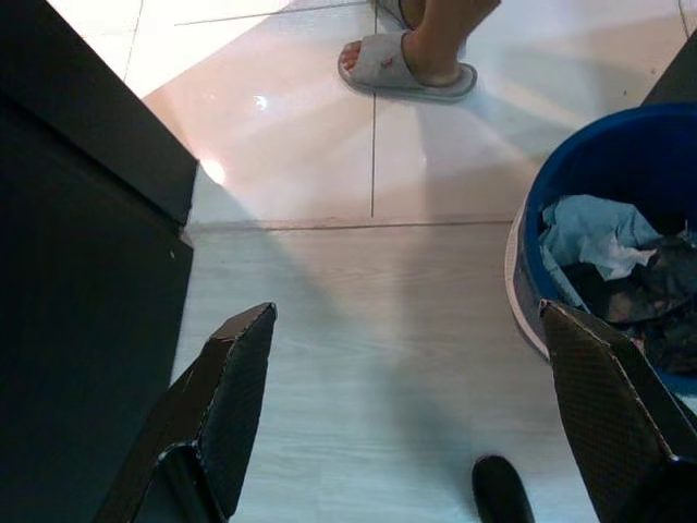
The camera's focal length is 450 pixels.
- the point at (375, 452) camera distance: 621mm.
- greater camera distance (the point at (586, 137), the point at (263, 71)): The point at (263, 71).
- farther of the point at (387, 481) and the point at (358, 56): The point at (358, 56).
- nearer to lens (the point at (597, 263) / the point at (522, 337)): The point at (597, 263).
